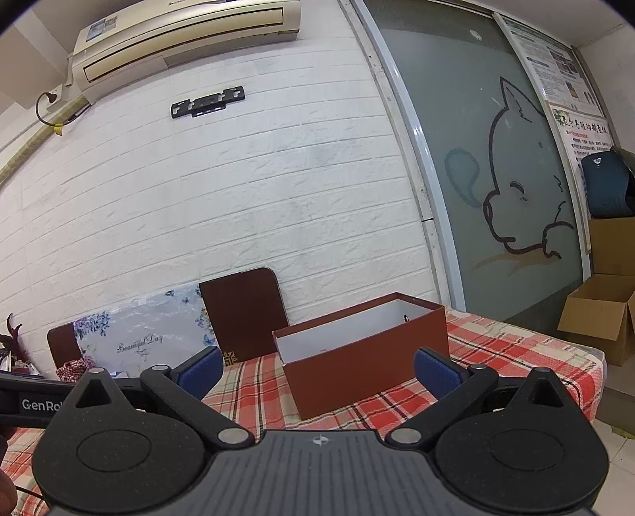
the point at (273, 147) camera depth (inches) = 29
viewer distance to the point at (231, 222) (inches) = 29
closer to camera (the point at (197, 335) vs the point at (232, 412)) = point at (232, 412)
